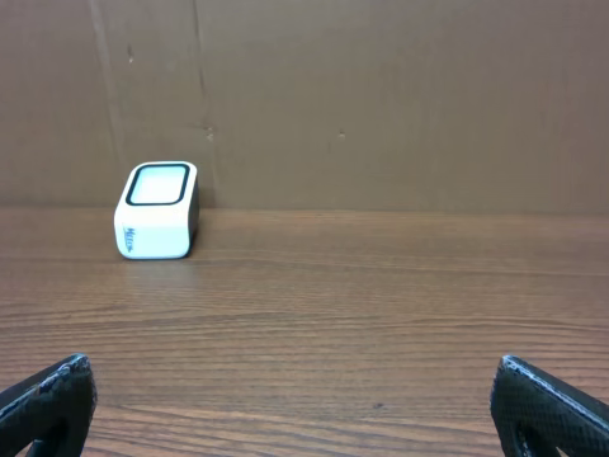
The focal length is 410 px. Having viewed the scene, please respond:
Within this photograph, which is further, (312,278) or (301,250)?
(301,250)

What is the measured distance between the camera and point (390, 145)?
0.60 m

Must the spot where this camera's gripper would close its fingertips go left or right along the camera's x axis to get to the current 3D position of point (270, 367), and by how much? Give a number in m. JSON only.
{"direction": "left", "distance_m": 0.025}

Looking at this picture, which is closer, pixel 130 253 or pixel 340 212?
pixel 130 253

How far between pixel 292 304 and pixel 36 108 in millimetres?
501

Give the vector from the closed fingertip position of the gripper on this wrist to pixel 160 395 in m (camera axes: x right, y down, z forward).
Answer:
(-0.109, 0.096, 0.222)

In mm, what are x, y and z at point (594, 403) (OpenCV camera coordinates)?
(49, 29, 71)

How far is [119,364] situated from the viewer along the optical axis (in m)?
0.34

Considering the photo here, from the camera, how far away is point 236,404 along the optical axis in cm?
31.0

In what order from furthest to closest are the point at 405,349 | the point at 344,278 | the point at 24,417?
the point at 344,278 > the point at 405,349 > the point at 24,417

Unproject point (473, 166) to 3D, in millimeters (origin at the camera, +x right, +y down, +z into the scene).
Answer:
(246, -90, 606)

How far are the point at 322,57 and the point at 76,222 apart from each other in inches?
16.95

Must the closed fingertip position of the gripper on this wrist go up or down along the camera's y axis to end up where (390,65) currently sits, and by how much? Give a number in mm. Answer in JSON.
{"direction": "up", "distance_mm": 252}

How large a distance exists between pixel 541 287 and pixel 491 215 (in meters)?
0.19

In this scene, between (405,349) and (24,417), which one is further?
(405,349)

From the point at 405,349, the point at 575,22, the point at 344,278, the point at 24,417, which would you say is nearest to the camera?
the point at 24,417

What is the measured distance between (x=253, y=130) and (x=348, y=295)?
0.965 feet

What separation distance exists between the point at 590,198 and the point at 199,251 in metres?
0.57

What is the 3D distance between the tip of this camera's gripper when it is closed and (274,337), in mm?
292

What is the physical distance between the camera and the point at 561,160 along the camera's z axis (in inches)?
23.44

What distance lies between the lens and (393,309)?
416mm

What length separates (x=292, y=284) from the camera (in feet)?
1.49

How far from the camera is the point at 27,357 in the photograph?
0.35 meters

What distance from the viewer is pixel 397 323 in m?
0.40

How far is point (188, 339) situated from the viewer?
0.37 m

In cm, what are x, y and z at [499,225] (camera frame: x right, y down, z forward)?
(27.6, -0.4, 59.1)

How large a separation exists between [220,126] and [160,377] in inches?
14.95
